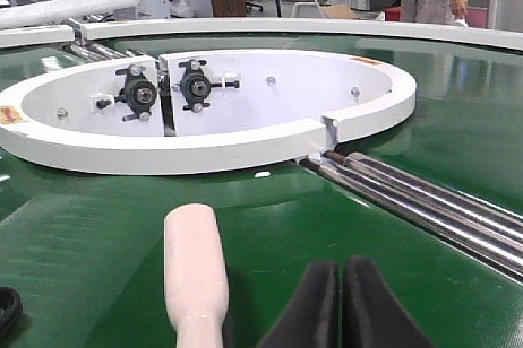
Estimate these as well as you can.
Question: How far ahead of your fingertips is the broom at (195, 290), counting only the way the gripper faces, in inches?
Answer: 7.1 in from the fingertips.

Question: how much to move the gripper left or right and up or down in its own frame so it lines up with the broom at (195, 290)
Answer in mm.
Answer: Move 82 mm to the left and 121 mm down.

